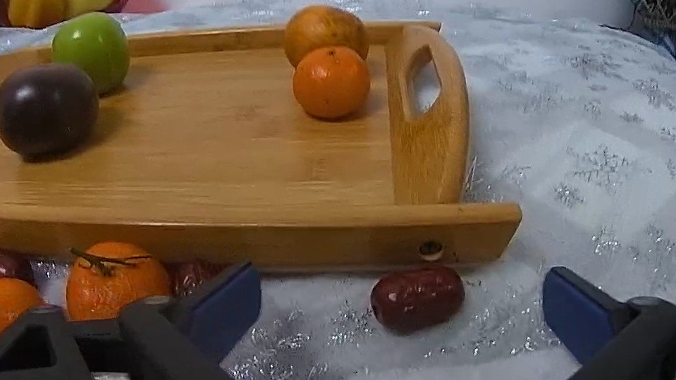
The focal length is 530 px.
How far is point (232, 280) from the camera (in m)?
0.113
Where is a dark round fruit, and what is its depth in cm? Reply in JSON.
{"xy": [47, 106], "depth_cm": 23.0}
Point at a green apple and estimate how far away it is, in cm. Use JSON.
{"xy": [90, 42], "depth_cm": 30.1}
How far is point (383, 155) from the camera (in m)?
0.253
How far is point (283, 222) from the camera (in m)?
0.176
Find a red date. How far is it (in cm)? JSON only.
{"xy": [411, 299], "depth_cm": 16.5}
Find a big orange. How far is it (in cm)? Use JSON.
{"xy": [333, 77], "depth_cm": 27.4}
